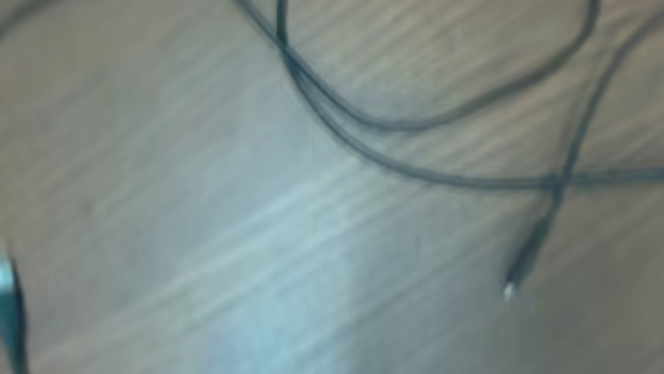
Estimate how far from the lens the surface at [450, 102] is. 15.7 inches
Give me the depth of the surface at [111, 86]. 16.4 inches
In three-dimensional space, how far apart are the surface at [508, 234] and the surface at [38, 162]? 10.1 inches
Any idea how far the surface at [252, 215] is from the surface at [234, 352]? 2.7 inches
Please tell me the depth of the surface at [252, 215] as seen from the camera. 15.7 inches
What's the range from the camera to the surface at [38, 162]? 16.3 inches
